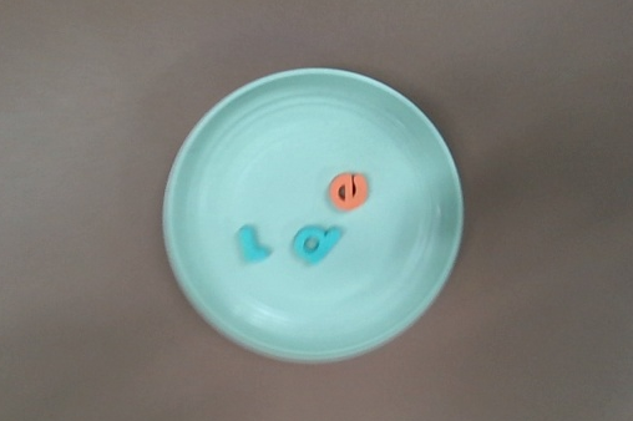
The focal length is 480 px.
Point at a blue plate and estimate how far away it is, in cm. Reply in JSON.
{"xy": [305, 279], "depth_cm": 36.2}
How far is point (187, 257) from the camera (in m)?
0.34
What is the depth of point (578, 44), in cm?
31.7
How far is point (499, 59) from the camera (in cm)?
31.8
